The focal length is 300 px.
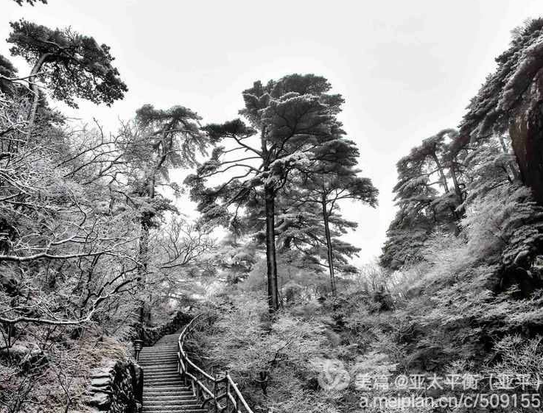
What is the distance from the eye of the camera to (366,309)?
1493cm

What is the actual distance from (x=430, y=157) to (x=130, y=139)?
19520 millimetres

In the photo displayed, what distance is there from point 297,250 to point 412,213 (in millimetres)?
8014

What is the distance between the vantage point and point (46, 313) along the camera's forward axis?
3760 mm

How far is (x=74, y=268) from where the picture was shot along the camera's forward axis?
775 centimetres

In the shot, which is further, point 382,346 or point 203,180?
point 203,180

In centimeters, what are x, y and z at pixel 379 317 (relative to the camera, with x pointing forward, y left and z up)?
(1406, -509, -525)

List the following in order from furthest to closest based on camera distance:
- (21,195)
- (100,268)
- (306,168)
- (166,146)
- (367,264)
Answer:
1. (367,264)
2. (166,146)
3. (306,168)
4. (100,268)
5. (21,195)

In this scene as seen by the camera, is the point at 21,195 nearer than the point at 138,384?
Yes

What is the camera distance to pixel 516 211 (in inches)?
403

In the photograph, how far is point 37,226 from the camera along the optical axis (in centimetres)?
621

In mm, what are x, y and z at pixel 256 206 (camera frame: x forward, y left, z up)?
(16519, 852, 8)

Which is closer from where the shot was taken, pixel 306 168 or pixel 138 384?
pixel 138 384

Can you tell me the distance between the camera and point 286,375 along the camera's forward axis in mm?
10124

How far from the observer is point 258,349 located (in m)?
9.63

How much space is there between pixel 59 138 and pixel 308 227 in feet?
46.7

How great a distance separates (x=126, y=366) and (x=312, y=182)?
39.7 feet

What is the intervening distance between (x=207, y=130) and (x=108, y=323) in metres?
8.81

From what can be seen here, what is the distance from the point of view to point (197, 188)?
1503cm

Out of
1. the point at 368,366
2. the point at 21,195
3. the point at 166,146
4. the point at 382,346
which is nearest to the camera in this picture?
the point at 21,195

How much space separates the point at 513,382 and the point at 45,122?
594 inches

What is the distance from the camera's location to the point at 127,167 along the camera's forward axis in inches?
359

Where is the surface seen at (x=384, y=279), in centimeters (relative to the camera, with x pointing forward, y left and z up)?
(2134, -810, -522)
